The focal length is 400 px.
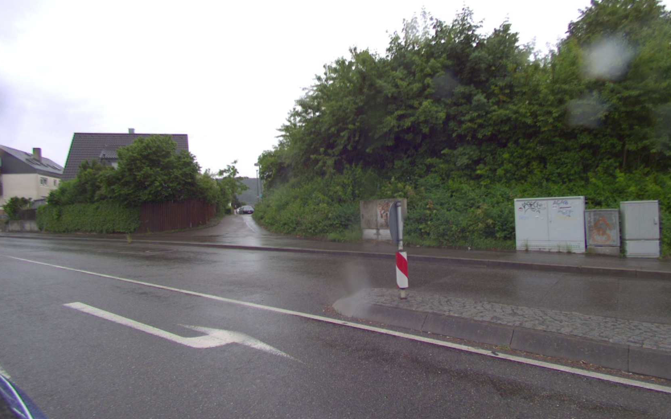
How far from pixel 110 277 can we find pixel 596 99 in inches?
585

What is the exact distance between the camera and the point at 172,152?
76.9ft

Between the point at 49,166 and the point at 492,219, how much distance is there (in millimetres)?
76979

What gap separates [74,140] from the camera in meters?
38.3

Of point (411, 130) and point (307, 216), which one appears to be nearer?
point (411, 130)

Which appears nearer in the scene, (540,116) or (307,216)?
(540,116)

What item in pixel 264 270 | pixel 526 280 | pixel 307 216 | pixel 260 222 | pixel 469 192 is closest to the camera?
pixel 264 270

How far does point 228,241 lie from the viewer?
1714cm

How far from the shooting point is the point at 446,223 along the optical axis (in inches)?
533

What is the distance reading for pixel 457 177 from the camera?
51.4 ft

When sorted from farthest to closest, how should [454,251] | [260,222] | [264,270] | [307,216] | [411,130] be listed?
[260,222] → [307,216] → [411,130] → [454,251] → [264,270]

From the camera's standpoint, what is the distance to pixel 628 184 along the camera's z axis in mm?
12855

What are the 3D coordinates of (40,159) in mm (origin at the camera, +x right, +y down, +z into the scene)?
(-47179, -7830, 64459)

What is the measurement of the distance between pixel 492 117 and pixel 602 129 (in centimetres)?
353

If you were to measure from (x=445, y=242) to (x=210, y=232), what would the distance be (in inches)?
555

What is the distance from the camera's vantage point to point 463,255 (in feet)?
35.9

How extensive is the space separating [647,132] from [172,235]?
21.1m

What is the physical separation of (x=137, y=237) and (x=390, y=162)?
566 inches

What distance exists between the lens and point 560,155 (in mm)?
14575

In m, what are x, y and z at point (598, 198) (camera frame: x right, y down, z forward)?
(8.46, -0.34, 12.84)

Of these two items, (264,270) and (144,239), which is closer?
(264,270)

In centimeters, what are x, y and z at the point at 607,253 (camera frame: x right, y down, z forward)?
(731, 114, 1072)

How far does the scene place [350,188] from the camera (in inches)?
684
